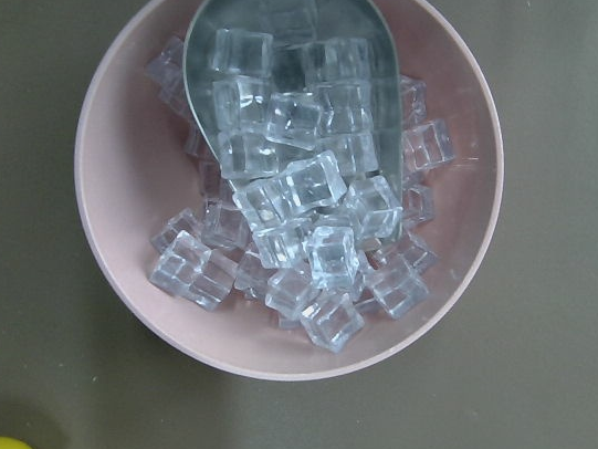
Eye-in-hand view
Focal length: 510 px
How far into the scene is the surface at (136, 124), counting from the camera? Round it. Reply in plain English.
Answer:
Depth: 28 centimetres.
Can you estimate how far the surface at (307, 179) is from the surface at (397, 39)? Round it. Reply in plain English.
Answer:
Straight line: 9 centimetres.
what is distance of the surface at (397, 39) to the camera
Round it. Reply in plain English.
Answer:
About 27 centimetres from the camera.
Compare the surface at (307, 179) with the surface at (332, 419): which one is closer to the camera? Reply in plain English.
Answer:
Closer: the surface at (307, 179)
